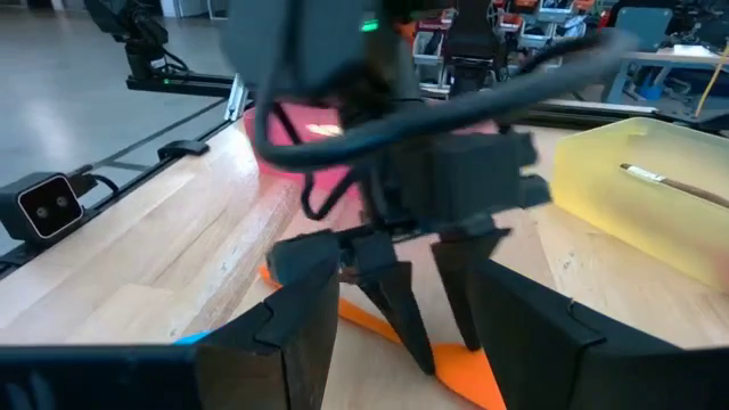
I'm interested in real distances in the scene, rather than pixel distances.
| point <347, 245> to point <428, 72> straight line | 86.0 inches. |
| point <179, 380> to point <318, 351> straight line | 1.8 inches. |
| point <560, 379> to point <180, 91> straight line | 30.5 inches. |
| point <318, 351> distance from viewpoint | 3.1 inches. |
